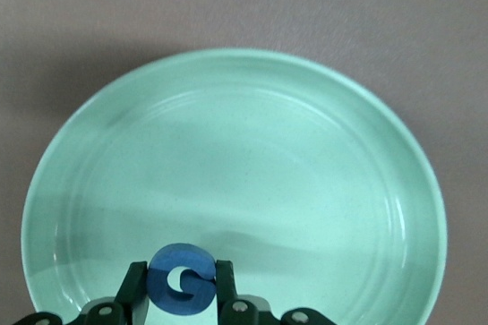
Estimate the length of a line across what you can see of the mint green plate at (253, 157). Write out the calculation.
Actual span ≈ 18.2 cm
Opposite edges: (36, 169), (445, 222)
Span in pixels = √((445 − 36)² + (222 − 169)²) = 412 px
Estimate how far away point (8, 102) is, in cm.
17.2
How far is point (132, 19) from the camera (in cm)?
16.1
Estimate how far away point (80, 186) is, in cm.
17.2
